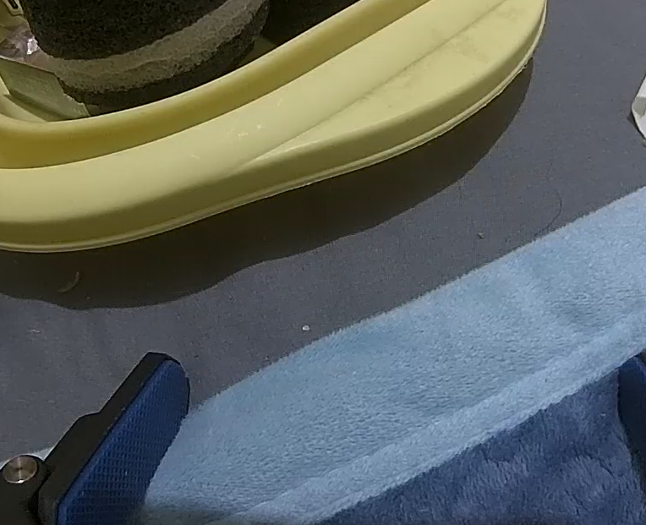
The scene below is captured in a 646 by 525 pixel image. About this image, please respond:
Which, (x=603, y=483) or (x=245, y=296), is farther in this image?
(x=245, y=296)

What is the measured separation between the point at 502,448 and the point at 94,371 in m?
0.11

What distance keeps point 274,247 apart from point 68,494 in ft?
0.32

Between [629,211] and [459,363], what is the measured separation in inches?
2.85

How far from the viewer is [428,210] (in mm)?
158

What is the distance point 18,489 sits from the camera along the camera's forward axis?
77 mm

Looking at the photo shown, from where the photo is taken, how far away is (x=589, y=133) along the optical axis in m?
0.17

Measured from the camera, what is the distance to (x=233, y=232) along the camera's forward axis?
164mm

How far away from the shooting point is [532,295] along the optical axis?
0.13 meters

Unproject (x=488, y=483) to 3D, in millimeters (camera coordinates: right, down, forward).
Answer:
(37, 53, 115)

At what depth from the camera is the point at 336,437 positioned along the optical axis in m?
0.12

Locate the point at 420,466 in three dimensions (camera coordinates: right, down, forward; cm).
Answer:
(2.1, 4.7, 11.6)

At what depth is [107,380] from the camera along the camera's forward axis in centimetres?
14.2

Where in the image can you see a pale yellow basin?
(245, 173)

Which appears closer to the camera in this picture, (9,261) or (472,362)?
(472,362)

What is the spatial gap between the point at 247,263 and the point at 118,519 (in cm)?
8.4

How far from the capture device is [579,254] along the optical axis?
0.444ft
